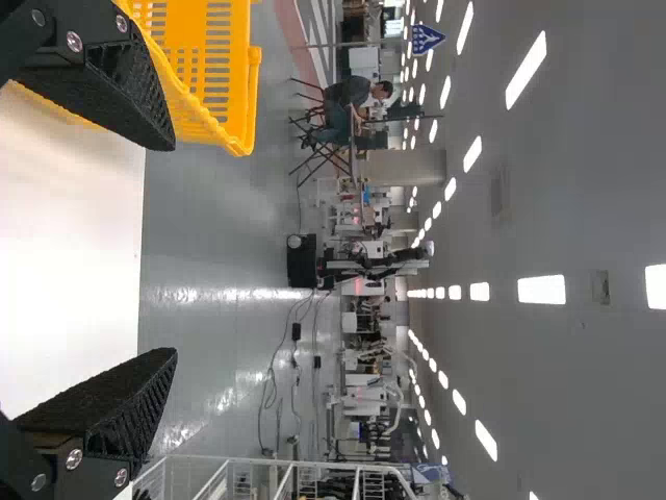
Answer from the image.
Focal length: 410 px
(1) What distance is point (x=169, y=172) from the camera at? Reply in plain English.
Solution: 203 cm from the camera.
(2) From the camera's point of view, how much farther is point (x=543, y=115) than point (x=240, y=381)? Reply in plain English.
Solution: Depth difference is 113 cm.
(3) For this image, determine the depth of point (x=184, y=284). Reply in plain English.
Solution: 217 cm or so.
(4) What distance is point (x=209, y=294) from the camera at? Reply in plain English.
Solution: Around 247 cm.
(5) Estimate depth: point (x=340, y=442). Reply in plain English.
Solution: Its depth is about 795 cm.
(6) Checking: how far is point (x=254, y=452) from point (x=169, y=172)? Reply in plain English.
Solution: About 234 cm apart.
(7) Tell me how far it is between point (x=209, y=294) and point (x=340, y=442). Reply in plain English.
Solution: It's about 657 cm.
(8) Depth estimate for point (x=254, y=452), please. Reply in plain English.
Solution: The camera is 323 cm from point (x=254, y=452).
